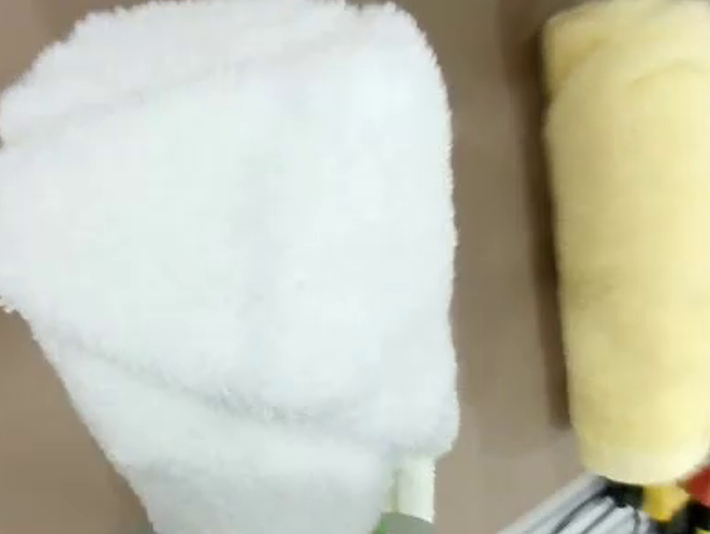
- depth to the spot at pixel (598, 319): 0.267 m
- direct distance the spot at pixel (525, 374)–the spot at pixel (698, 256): 0.103 m
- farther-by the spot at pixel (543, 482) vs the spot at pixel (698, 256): 0.096 m
